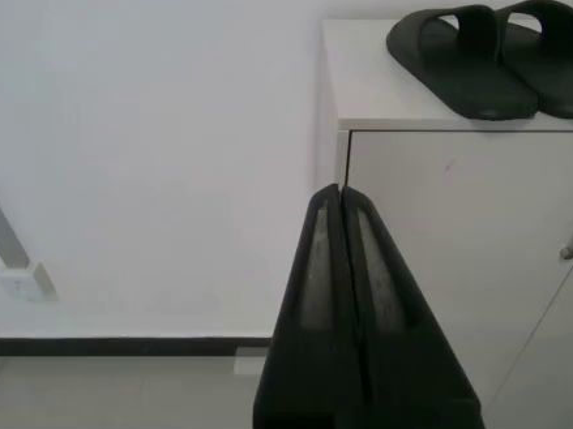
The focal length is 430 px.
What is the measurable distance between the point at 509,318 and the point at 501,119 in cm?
25.2

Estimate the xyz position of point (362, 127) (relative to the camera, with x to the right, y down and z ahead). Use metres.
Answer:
(0.051, -0.060, 0.288)

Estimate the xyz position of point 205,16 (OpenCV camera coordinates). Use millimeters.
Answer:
(-96, -234, 503)

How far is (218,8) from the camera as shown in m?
0.497

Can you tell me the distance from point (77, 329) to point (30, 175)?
1.224 feet

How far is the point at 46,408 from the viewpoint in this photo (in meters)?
0.831

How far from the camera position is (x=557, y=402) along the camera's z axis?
0.573 m

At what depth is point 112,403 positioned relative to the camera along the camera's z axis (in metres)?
0.836

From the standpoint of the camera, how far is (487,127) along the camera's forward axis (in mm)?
290

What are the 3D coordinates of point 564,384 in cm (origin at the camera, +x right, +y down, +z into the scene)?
(36.7, 22.5, 53.8)

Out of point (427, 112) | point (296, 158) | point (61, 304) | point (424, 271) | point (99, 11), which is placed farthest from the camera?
point (61, 304)

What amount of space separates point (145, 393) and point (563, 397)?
0.731 m

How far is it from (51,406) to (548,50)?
98.4 cm

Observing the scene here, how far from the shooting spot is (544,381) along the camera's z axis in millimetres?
532

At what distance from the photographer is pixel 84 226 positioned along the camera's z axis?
691mm

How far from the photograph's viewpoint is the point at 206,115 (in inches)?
22.52

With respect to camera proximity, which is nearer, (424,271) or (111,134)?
(424,271)

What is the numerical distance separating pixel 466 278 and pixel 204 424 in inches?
24.62

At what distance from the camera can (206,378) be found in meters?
0.866

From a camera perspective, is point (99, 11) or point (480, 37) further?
point (99, 11)

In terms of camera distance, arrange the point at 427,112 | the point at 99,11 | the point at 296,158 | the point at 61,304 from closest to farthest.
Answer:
the point at 427,112 < the point at 99,11 < the point at 296,158 < the point at 61,304

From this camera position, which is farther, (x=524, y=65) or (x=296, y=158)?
(x=296, y=158)

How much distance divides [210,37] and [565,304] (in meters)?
0.500
